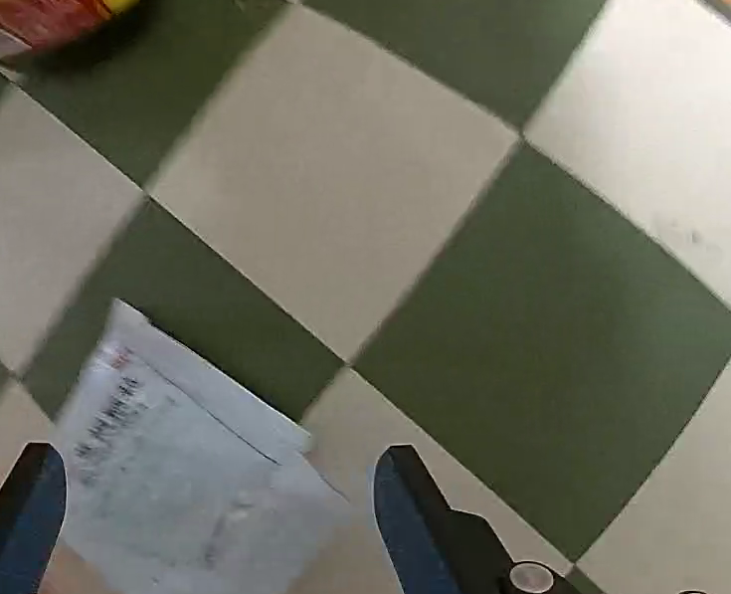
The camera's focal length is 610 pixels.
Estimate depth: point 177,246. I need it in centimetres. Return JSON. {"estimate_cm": 17.8}
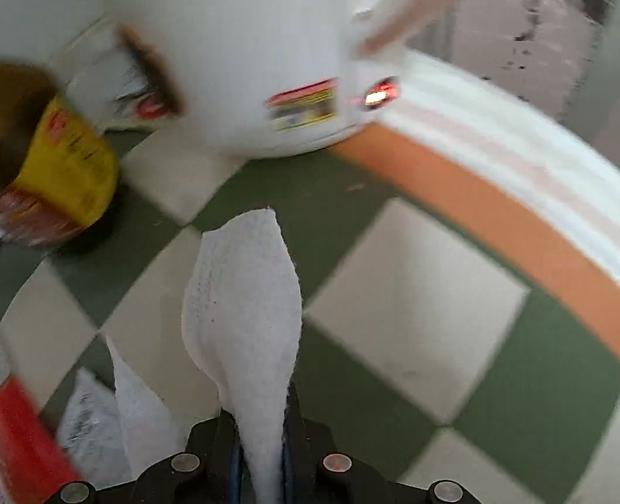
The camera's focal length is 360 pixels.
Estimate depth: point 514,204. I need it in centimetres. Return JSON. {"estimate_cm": 16.6}
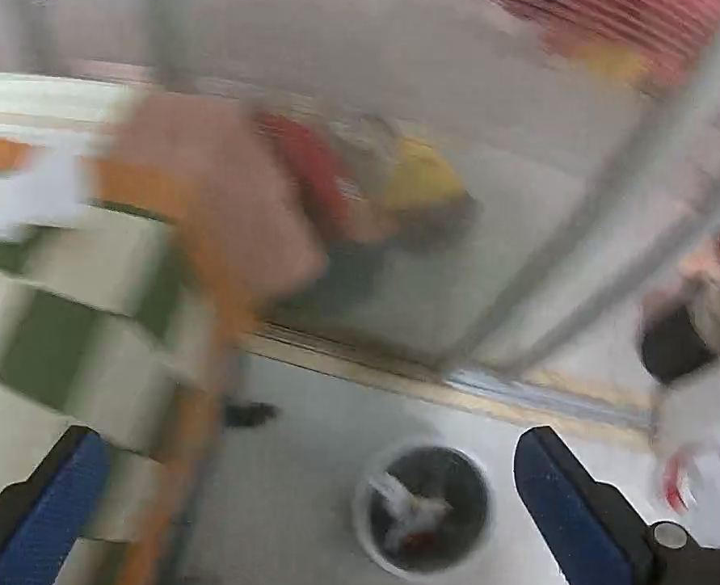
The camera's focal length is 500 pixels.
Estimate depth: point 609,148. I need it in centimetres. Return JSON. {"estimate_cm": 46.7}
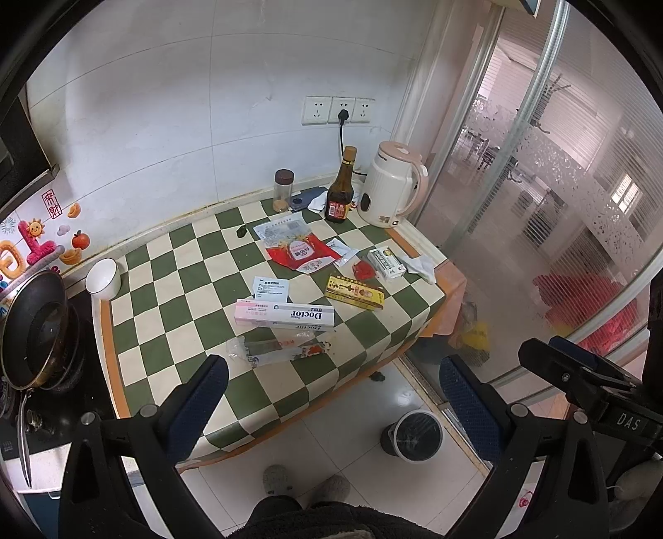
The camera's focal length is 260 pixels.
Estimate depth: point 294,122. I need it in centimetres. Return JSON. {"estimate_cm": 59.6}
